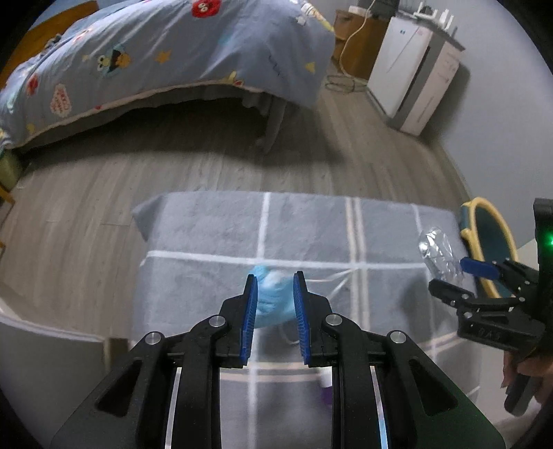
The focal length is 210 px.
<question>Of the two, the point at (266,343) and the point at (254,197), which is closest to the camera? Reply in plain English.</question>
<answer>The point at (266,343) is closest.</answer>
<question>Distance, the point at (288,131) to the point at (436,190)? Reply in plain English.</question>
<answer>They're about 64.5 cm apart.</answer>
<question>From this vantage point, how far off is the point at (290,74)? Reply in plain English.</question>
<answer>Close to 44.0 cm.</answer>
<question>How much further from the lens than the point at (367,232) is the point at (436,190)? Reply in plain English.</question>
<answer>About 41.2 cm.</answer>
